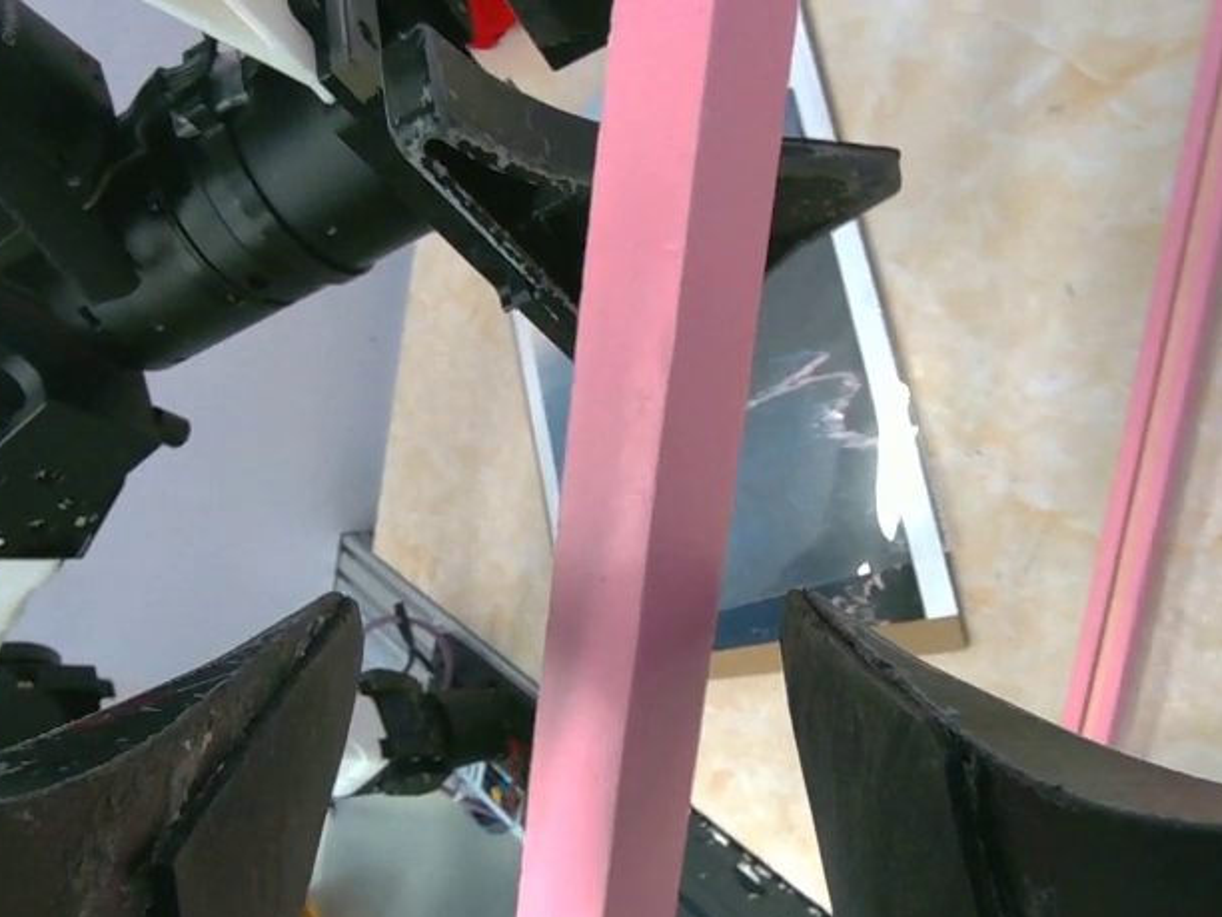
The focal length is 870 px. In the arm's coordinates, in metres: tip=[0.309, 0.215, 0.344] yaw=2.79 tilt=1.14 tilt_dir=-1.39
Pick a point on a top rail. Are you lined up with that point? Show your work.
Top rail: at (655, 460)
Where the gripper would land if lowered vertically: (1133, 552)
Error right in the picture ≈ 0.024 m (measured parallel to the ground, though from here the point appears left of the landing spot)
Error up in the picture ≈ 0.024 m
Picture right, in the arm's axes = (cos(yaw), sin(yaw)) = (cos(2.79), sin(2.79)) = (-0.939, 0.344)
Picture up, in the arm's axes = (-sin(yaw), cos(yaw)) = (-0.344, -0.939)
Move = error right × picture right + error up × picture up = 0.024 × (-0.939, 0.344) + 0.024 × (-0.344, -0.939) = (-0.031, -0.014) m
New position = tip + move = (0.309, 0.215) + (-0.031, -0.014) = (0.278, 0.201) m
Distance to move = √((-0.031)² + (-0.014)²) = 0.034 m
Lined up (within 0.02 m)? 0.034 ≥ 0.02, so no
